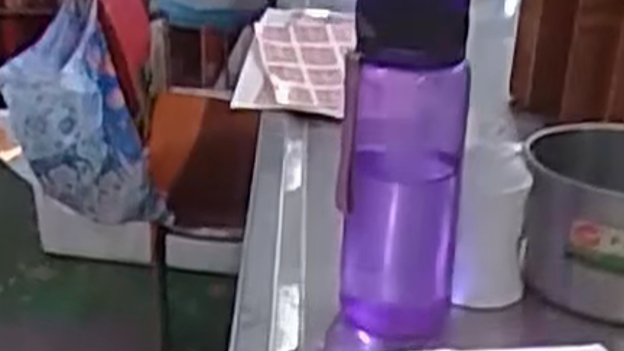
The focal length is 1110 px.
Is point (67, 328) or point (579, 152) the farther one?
point (67, 328)

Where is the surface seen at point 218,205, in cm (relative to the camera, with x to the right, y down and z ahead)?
(-12.5, 4.1, 147.6)

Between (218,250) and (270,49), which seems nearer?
(270,49)

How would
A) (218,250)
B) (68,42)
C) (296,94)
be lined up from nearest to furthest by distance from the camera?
(296,94)
(68,42)
(218,250)

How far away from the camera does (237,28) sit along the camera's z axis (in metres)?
2.533

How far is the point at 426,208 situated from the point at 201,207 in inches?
33.87

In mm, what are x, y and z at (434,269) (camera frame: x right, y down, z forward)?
(78, 60, 718)

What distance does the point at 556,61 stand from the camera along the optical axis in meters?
1.116

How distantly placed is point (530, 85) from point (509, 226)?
0.461 meters

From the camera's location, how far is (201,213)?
1489 mm

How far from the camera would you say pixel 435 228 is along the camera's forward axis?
0.682m

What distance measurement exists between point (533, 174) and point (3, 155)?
1653 mm

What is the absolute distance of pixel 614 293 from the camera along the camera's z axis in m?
0.717

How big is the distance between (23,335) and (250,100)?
1.025m

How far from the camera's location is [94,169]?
137.9cm

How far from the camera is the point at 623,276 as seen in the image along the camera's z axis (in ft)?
2.330

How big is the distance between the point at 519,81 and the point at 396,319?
1.738 ft

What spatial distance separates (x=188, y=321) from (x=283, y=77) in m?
0.980

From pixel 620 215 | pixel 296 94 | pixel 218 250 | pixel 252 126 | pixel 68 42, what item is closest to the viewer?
pixel 620 215

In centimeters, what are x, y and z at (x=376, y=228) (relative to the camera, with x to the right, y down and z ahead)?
(4.0, 3.4, 70.4)

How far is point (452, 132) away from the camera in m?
0.682

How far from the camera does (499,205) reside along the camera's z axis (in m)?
0.712

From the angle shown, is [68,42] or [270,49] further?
[68,42]
